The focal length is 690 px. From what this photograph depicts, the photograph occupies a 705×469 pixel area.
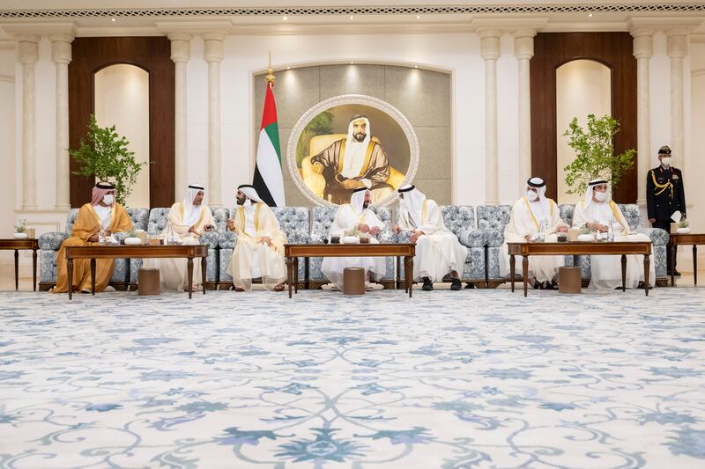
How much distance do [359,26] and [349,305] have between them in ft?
21.2

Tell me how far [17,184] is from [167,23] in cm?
371

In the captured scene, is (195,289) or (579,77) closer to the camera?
(195,289)

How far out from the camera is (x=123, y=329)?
195 inches

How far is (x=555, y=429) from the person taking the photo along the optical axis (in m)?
2.36

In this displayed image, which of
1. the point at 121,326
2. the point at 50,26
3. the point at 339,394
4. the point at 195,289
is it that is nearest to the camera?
the point at 339,394

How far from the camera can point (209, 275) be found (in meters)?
8.65

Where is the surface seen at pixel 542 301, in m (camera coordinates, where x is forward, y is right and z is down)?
(6.87, 1.88, 0.66)

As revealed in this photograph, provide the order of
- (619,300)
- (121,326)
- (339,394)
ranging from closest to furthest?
(339,394) → (121,326) → (619,300)

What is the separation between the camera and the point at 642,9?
436 inches

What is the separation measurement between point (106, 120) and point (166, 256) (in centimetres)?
618

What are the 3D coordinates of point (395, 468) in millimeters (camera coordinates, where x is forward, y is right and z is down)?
(1990, 123, 674)

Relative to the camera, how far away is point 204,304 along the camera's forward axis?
674cm

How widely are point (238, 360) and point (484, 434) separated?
176 cm

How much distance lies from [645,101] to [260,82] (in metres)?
6.44

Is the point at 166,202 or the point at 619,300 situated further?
the point at 166,202

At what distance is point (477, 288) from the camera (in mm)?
8609

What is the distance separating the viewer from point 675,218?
9.62 meters

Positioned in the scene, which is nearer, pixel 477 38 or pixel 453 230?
pixel 453 230

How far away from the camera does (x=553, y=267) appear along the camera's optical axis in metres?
8.38

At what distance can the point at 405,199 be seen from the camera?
902 cm

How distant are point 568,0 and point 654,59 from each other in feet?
6.27

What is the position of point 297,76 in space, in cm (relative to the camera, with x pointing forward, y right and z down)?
(1188, -95, -272)
